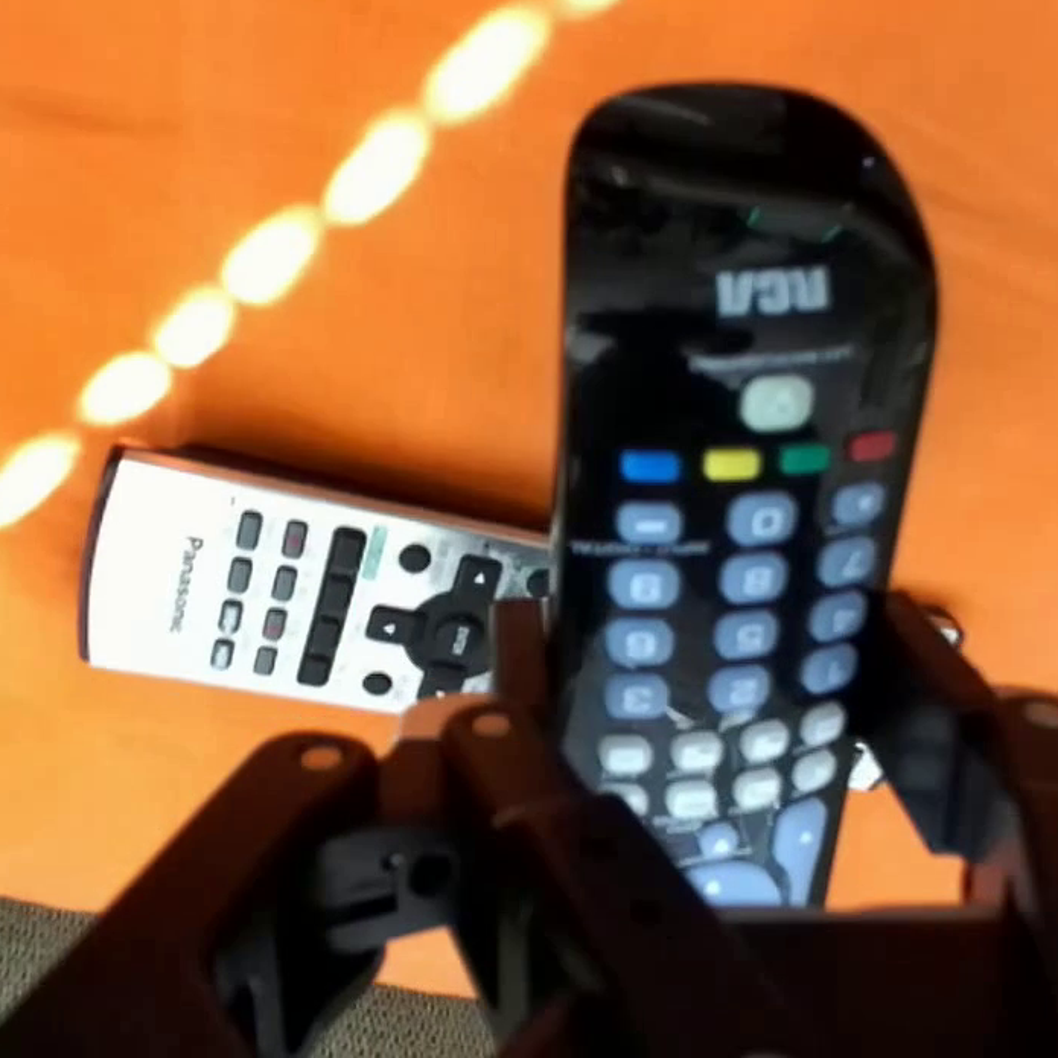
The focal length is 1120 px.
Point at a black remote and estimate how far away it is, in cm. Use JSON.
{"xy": [749, 276], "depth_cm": 12.9}
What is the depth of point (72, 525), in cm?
24.0
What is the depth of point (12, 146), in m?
0.21
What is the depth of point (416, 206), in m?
0.21
